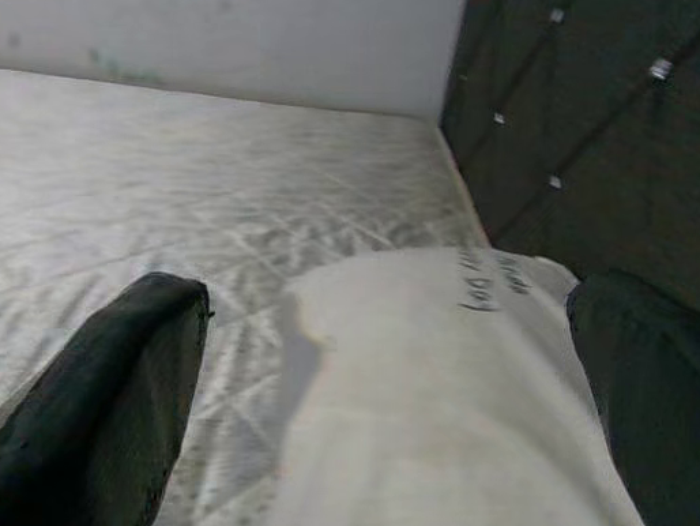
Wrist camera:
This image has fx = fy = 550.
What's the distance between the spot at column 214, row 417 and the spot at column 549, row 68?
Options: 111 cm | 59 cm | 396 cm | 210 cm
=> 59 cm
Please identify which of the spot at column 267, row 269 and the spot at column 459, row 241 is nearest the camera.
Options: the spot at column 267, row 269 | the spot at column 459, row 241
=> the spot at column 267, row 269
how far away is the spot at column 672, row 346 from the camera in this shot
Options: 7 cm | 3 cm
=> 7 cm
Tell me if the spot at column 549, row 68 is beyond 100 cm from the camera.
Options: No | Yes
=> No
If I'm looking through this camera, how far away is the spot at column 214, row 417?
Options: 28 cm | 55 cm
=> 55 cm
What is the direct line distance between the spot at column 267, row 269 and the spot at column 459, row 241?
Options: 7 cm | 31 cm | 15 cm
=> 31 cm
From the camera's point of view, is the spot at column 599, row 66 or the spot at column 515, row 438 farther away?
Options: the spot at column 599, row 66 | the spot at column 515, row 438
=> the spot at column 599, row 66
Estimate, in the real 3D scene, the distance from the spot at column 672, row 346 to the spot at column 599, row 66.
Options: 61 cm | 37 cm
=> 61 cm
